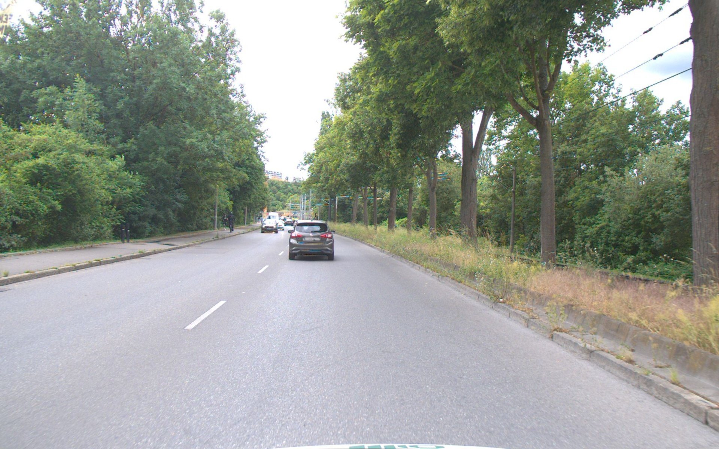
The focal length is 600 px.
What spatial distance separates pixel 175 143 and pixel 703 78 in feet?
104

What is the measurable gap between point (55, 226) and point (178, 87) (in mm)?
10781

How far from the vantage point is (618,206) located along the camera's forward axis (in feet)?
121

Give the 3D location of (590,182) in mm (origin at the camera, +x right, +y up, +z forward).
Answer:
(14911, 2399, 40010)

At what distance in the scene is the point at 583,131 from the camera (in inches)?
1845

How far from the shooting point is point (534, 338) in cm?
811

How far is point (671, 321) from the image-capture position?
253 inches

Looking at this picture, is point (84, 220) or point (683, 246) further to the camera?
point (683, 246)

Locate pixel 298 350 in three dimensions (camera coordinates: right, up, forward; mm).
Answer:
(-778, -1441, 7047)

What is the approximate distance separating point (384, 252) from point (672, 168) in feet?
52.4

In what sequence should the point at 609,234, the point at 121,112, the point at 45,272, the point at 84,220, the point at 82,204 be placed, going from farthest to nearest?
the point at 609,234, the point at 121,112, the point at 84,220, the point at 82,204, the point at 45,272

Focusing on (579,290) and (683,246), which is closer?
(579,290)

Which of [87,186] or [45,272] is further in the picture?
[87,186]

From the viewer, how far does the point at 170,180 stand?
38.4 m

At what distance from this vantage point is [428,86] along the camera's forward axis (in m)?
14.8

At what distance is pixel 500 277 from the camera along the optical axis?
42.6ft

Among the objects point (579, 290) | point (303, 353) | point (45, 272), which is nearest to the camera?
point (303, 353)

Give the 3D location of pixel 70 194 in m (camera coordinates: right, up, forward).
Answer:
(-10.76, 0.94, 22.08)

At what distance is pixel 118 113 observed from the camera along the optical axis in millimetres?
34133

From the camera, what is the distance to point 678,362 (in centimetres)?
604

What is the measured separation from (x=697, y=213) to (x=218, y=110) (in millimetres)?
35901

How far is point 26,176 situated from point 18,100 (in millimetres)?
15156

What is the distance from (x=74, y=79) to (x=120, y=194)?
855 cm
